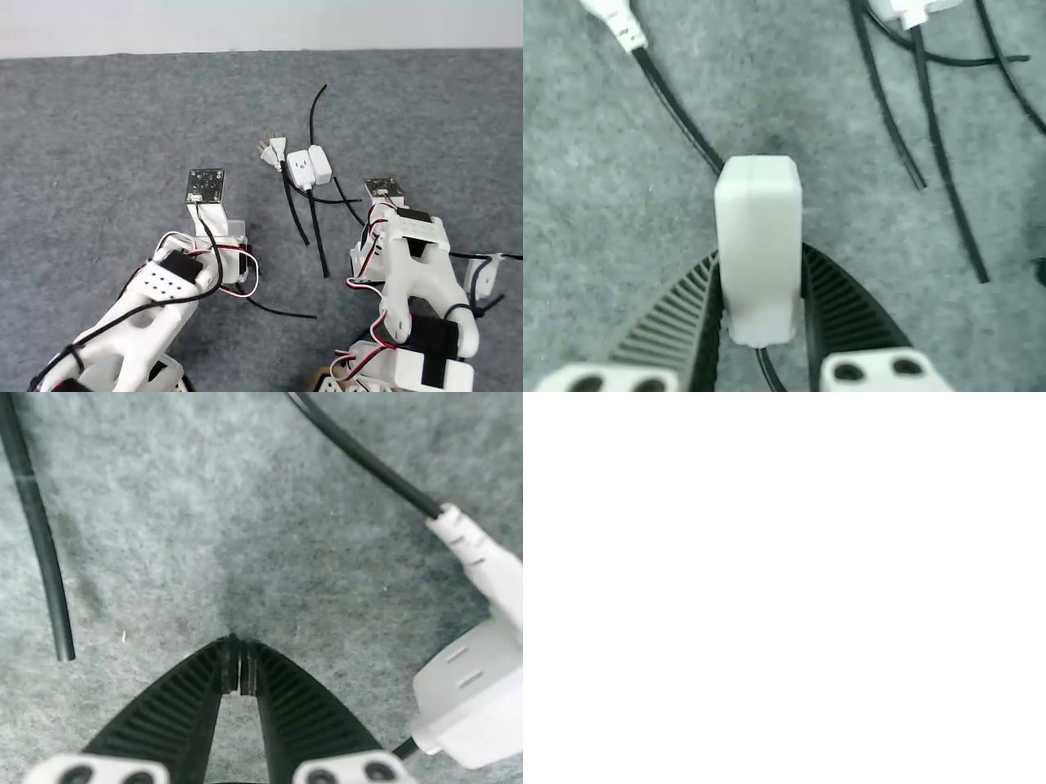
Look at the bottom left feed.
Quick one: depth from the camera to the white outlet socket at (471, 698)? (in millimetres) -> 95 mm.
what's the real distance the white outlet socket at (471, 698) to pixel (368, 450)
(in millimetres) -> roughly 68 mm
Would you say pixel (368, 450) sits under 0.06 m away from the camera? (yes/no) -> No.
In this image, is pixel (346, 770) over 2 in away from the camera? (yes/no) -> Yes.
